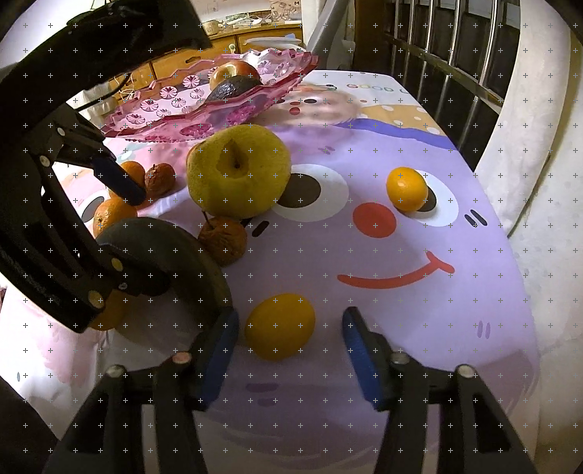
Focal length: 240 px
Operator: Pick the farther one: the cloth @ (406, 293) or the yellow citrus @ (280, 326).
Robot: cloth
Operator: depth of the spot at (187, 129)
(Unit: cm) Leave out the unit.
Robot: 18.0
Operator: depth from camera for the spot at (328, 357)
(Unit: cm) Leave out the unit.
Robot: 11.6
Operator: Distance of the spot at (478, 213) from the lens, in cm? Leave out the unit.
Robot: 16.4
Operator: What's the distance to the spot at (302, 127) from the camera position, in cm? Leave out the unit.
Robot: 24.8
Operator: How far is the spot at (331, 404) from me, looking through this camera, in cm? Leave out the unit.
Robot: 10.0
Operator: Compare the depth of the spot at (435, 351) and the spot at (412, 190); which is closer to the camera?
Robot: spot at (435, 351)
